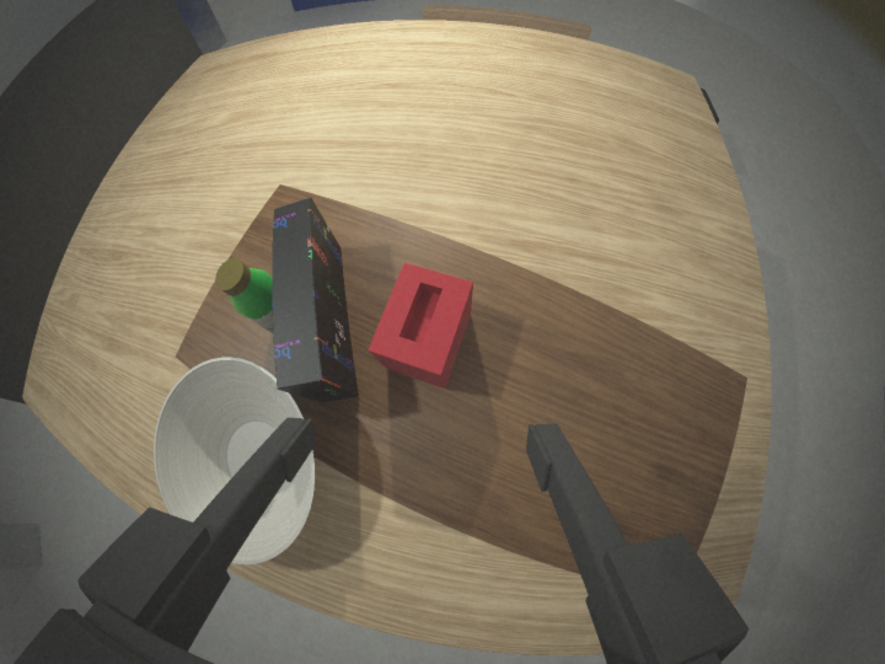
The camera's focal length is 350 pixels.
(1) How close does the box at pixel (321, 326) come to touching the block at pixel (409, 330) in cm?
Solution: About 3.4 centimetres.
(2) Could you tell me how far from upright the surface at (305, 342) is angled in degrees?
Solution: About 90°.
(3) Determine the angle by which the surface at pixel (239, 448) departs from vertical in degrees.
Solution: About 90°.
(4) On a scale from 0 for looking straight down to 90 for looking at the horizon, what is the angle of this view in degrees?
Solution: About 17°.
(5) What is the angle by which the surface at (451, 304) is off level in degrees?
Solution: About 0°.
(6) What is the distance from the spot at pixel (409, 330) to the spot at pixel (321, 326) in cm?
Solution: About 7.5 centimetres.
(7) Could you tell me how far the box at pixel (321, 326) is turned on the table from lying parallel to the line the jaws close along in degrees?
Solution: About 78°.
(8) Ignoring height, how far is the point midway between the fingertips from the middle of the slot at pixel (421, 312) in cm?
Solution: About 10.1 centimetres.
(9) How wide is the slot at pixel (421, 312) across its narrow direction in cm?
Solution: About 2.0 centimetres.
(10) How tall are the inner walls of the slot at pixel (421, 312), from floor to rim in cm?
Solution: About 1.5 centimetres.
